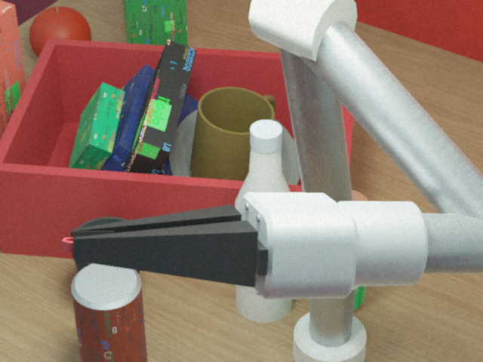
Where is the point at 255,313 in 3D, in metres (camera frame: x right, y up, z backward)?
(0.015, -0.138, -1.215)

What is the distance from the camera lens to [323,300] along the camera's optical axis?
3.643 feet

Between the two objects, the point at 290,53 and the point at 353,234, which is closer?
the point at 353,234

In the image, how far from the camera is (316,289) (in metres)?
0.771

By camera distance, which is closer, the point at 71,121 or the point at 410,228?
the point at 410,228

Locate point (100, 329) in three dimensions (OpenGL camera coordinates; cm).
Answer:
(-13.2, -13.9, -109.0)

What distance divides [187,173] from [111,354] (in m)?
0.280

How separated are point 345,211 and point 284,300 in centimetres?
44.5

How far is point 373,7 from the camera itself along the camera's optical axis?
165.6cm

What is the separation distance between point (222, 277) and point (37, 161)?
65.8 cm

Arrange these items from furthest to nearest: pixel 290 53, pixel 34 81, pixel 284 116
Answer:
pixel 284 116, pixel 34 81, pixel 290 53

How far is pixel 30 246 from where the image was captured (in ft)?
4.245

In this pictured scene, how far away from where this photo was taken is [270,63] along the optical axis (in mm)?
1398

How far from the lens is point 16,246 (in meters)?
1.297

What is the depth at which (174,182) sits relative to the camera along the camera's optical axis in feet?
3.979

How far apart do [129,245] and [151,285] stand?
0.510 m

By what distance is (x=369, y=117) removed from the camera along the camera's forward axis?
84.9 centimetres
